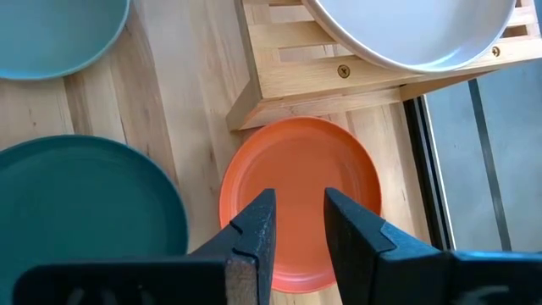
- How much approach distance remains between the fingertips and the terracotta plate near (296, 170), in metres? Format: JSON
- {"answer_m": 0.207}
